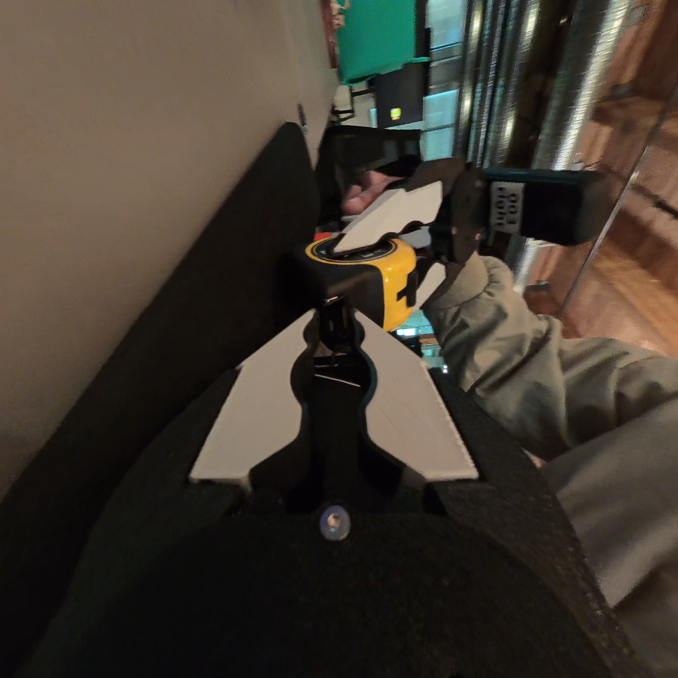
Operator: Depth reading at the spot at [307, 334]? Reply in plain English.
Robot: Somewhere near 11.4 cm.
Operator: When you look at this picture and think about how far things are from the camera, which would you say is nearer, the spot at [308, 244] or the spot at [632, 547]? Reply in plain English.
Robot: Should be the spot at [308, 244].
Operator: How far is the spot at [383, 34] from me, looking through this camera? Reply in plain English.
Robot: It's about 93.3 cm away.
Operator: how far between the spot at [383, 34] and the spot at [307, 334]
Reply in plain English.
Robot: Somewhere around 129.9 cm.
Operator: Which sits further from the lens, the spot at [404, 153] or the spot at [269, 433]? Reply in plain English.
Robot: The spot at [404, 153], it's more distant.
Operator: Depth reading at the spot at [34, 127]? Reply in plain English.
Robot: I'd estimate 8.1 cm.
Operator: The spot at [404, 153] and the spot at [632, 547]: distance? Reply in plain English.
Robot: Around 149.1 cm.
